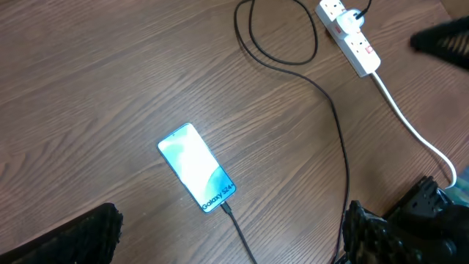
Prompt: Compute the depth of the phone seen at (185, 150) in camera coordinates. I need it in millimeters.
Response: 442 mm

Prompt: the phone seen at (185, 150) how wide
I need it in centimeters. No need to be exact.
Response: 7 cm

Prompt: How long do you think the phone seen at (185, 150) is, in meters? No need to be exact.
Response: 0.16 m

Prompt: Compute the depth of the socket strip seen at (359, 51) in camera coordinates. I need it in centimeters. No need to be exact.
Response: 56 cm

